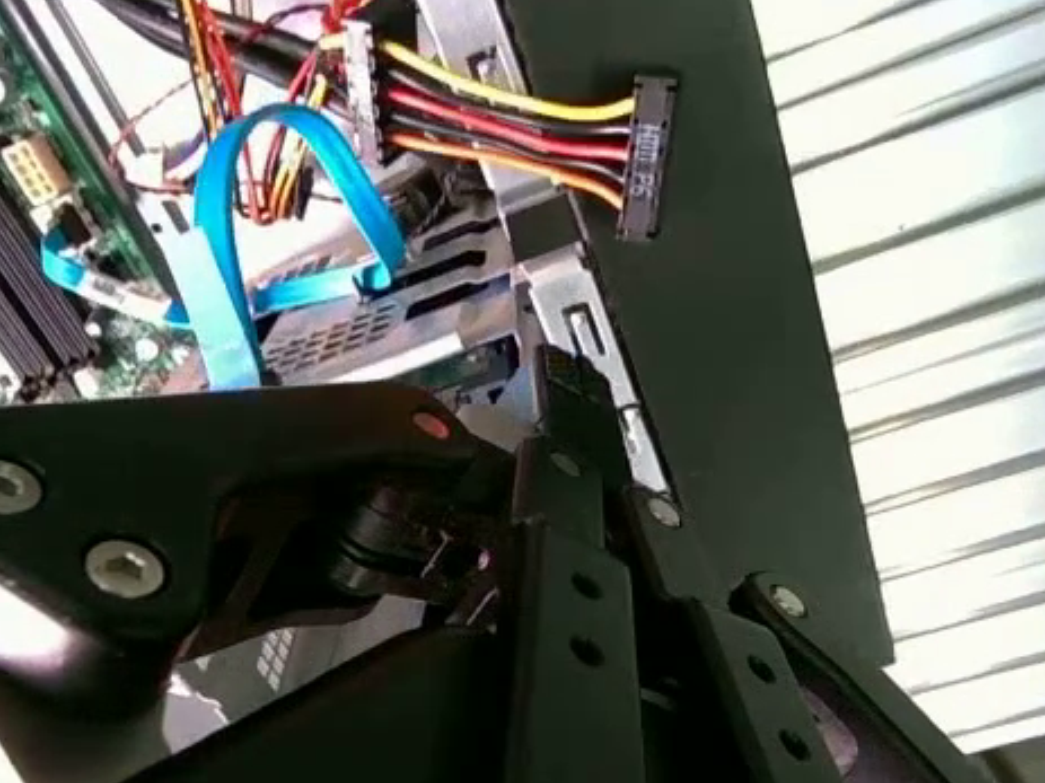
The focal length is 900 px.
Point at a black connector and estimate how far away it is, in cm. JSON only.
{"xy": [655, 93], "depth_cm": 13.3}
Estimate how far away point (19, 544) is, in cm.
6.9
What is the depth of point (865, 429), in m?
0.381
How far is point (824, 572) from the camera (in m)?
0.197
